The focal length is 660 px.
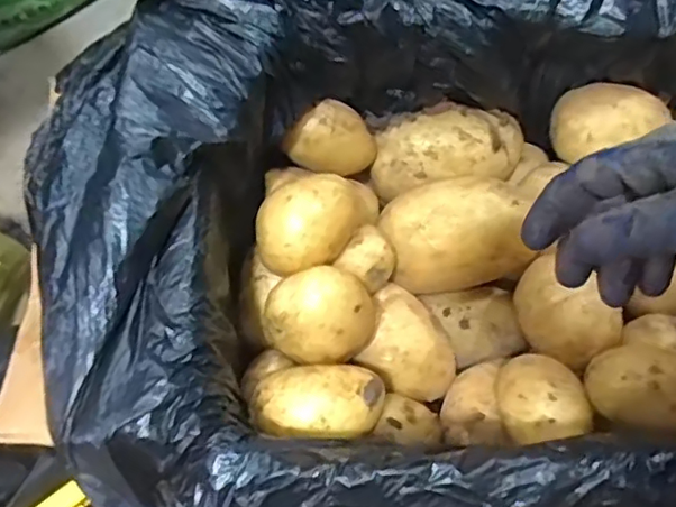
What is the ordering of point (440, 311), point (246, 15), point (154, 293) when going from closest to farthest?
point (154, 293), point (246, 15), point (440, 311)

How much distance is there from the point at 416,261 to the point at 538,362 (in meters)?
0.124

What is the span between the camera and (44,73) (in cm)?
90.8

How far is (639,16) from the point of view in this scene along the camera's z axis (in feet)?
1.603

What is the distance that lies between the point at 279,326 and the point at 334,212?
91 millimetres

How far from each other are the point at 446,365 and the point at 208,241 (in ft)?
0.751

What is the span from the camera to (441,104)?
22.56 inches

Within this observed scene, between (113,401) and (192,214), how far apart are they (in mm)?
126

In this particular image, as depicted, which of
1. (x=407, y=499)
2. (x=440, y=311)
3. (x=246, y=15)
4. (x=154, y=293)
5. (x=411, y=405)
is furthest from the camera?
(x=440, y=311)

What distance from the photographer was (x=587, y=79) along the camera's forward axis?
0.567m

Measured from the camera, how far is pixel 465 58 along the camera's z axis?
498 millimetres

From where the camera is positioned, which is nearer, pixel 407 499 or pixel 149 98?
pixel 407 499

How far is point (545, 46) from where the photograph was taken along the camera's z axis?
510 mm

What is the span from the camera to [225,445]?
38.1cm

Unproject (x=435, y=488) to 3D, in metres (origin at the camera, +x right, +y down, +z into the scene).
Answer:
(0.053, 0.128, 0.359)

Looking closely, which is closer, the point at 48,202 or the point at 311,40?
the point at 48,202

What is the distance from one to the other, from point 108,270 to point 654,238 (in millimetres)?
290

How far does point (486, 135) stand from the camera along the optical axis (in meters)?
0.571

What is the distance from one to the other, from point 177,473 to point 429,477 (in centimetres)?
14.7

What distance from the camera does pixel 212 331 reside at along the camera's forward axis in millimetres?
408

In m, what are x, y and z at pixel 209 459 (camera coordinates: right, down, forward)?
(-0.073, 0.118, 0.378)

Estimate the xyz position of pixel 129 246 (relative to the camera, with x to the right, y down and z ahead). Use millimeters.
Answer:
(-123, -4, 392)

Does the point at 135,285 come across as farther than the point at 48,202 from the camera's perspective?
No
